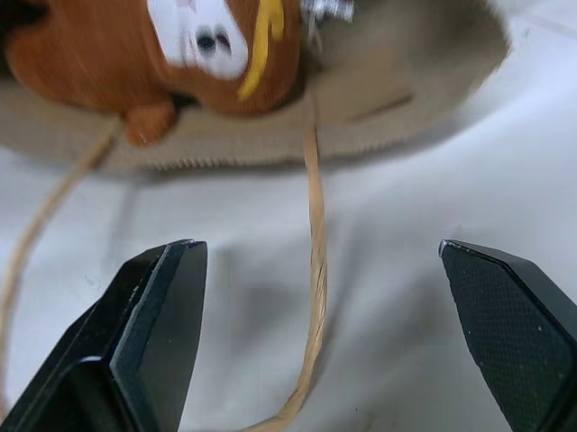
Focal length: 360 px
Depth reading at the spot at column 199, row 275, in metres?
0.091 meters
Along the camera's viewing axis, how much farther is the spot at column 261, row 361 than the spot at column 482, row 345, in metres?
0.021 meters
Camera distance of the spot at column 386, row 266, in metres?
0.115 meters
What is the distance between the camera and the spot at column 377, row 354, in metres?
0.101 meters
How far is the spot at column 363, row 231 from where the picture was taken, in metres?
0.122 meters
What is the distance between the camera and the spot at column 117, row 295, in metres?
0.066 meters
